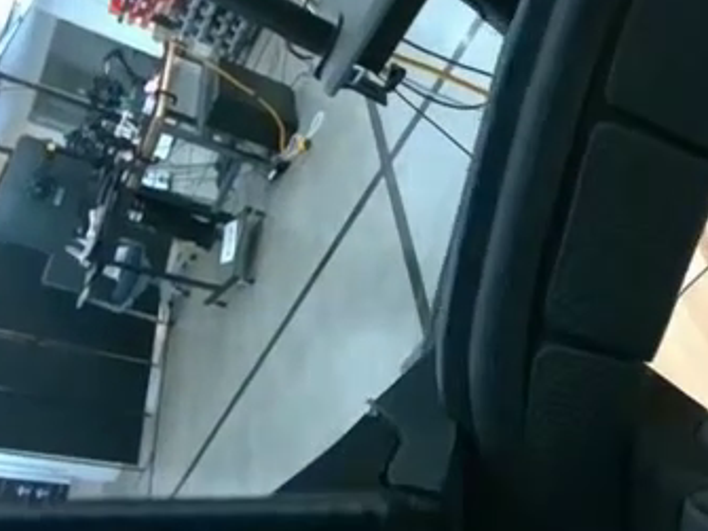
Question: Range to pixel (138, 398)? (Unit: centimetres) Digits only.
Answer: 547.8

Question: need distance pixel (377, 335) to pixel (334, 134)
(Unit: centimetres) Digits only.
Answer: 151.6

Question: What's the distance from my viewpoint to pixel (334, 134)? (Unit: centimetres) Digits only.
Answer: 389.7

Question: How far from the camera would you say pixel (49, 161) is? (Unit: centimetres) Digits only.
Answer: 423.9

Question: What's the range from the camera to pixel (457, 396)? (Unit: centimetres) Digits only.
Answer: 7.5

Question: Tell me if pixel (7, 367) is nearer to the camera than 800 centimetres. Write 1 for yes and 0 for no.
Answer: 1

